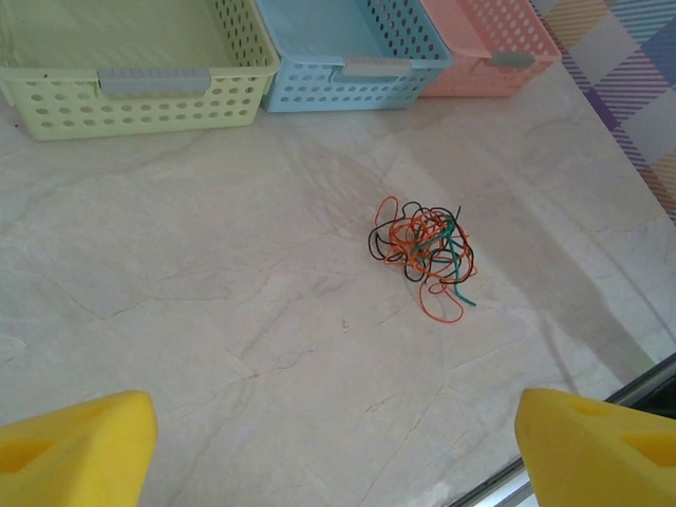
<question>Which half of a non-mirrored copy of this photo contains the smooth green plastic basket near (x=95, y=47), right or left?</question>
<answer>left</answer>
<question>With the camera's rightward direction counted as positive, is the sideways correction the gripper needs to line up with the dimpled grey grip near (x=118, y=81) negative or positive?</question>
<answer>negative</answer>
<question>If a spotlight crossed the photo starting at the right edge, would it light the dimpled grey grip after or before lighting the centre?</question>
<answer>after</answer>
